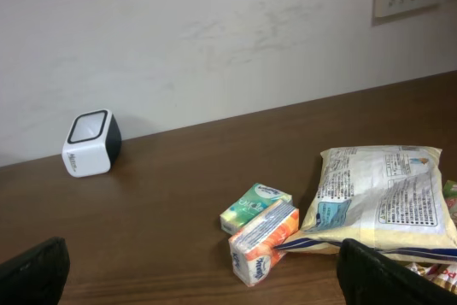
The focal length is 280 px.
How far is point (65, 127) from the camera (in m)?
0.640
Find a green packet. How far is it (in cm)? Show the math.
Location: (261, 195)
Endpoints: (221, 220), (280, 191)
Span in pixels = sqrt((280 - 221)^2 + (220 - 191)^2) = 66 px
Actual span ≈ 7.8 cm
Depth = focal length * actual span / span in pixels = 280 * 7.8 / 66 = 33.1 cm
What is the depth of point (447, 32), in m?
0.532
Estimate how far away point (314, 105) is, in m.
0.579
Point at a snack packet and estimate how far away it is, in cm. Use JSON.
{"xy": [377, 206], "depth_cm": 22.6}
